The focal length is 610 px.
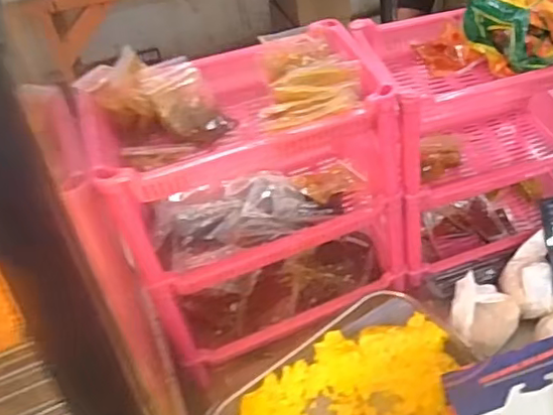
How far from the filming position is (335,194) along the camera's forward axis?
2.574 ft

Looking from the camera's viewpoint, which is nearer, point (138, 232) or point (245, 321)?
point (138, 232)

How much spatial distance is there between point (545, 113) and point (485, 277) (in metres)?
0.262

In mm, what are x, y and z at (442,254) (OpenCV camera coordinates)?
(247, 71, 898)

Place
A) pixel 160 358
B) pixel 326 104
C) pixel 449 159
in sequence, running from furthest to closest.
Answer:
pixel 449 159, pixel 160 358, pixel 326 104

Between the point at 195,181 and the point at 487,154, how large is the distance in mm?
442

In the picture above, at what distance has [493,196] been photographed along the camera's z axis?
96.7cm

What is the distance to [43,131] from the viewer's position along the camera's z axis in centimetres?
66.3

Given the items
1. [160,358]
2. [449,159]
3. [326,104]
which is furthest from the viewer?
[449,159]

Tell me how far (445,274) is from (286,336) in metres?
0.226

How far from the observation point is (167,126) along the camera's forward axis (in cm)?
68.9

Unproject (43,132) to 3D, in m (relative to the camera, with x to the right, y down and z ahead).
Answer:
(-0.213, -0.076, 0.662)

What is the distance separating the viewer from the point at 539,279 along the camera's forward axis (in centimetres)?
77.6

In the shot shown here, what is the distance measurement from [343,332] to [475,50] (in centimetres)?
40.1

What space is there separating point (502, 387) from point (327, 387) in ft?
0.808

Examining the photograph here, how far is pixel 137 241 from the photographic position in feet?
2.123

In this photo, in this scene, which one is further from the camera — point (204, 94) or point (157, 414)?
point (204, 94)

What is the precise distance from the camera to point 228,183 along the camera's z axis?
83.4 cm

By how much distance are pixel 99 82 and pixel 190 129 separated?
9.9 cm

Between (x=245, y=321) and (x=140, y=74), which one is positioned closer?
(x=140, y=74)

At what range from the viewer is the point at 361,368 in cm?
78.3

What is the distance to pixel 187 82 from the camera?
2.330 ft

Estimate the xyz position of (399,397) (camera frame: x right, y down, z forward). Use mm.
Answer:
(153, 230, 763)
